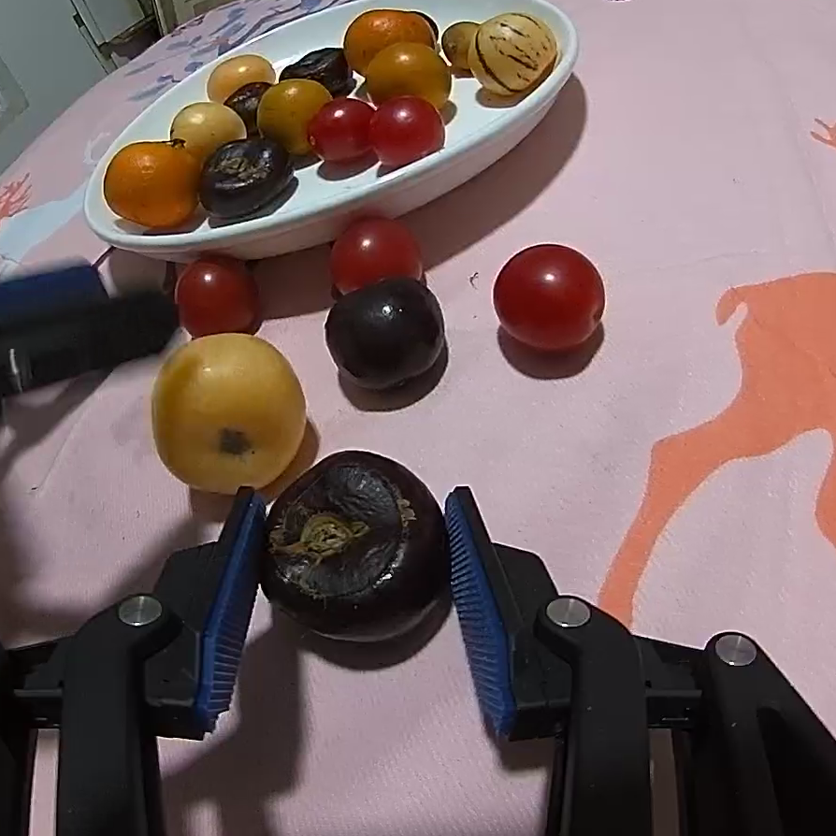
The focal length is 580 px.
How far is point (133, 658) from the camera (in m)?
0.066
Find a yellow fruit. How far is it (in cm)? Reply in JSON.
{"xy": [227, 413], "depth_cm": 13.4}
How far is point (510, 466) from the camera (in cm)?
13.5
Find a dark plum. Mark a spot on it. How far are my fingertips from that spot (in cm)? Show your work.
Where the fingertips would meet: at (360, 516), depth ≈ 12.9 cm
Dark plum: at (384, 334), depth ≈ 14.6 cm
Forward = object depth - fingertip depth = 14.6 - 12.9 = 1.7 cm
Right of the fingertips ≈ 0.6 cm
Down from the fingertips ≈ -4.3 cm
Straight-line distance = sqrt(forward^2 + right^2 + down^2) = sqrt(1.7^2 + 0.6^2 + (-4.3)^2) = 4.7 cm
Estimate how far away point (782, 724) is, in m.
0.047
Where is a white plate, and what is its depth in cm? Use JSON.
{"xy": [525, 128], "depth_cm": 19.0}
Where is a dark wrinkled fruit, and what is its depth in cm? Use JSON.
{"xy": [353, 563], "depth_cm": 10.3}
